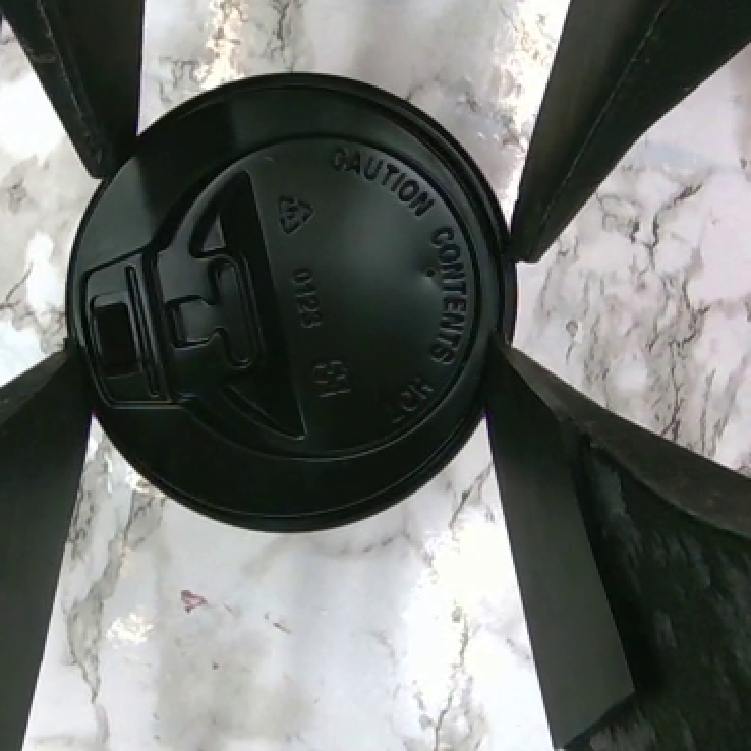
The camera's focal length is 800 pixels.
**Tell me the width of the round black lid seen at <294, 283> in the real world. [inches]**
roughly 3.0 inches

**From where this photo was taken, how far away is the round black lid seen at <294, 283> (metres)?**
Estimated at 0.146 metres.

